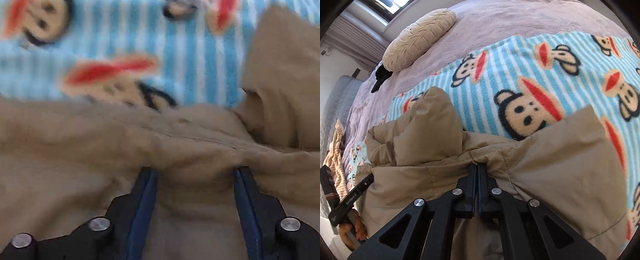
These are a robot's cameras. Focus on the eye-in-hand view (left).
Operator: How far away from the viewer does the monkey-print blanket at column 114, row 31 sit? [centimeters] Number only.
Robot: 19.3
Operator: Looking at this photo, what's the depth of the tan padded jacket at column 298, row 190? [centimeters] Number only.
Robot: 11.6
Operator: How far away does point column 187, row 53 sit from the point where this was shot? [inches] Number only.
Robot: 7.3
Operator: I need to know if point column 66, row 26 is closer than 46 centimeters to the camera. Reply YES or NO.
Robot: YES.
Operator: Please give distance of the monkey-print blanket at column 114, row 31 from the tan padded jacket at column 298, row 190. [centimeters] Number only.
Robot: 16.8
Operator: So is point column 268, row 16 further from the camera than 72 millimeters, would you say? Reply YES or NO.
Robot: YES.
